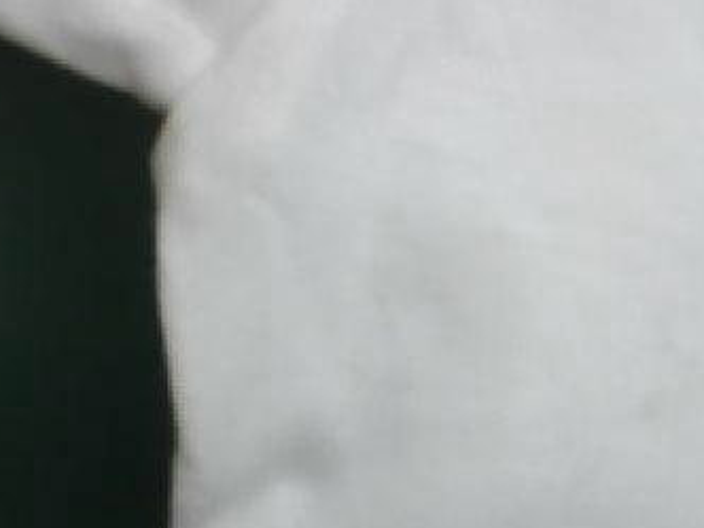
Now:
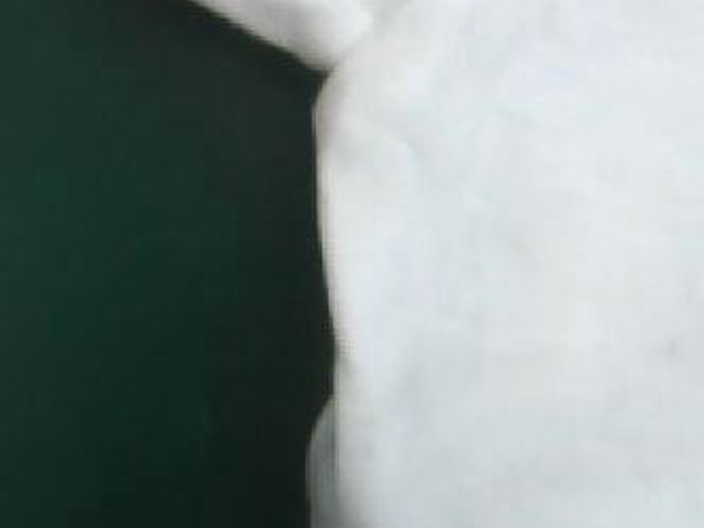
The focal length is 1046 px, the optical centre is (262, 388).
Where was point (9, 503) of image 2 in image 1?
out of view
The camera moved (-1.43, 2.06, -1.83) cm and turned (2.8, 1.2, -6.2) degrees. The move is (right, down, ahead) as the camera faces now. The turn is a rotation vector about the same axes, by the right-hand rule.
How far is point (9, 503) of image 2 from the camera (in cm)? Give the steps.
Same point in image 1: out of view, so can't triangulate
Depth by eye ~ 16.1 cm
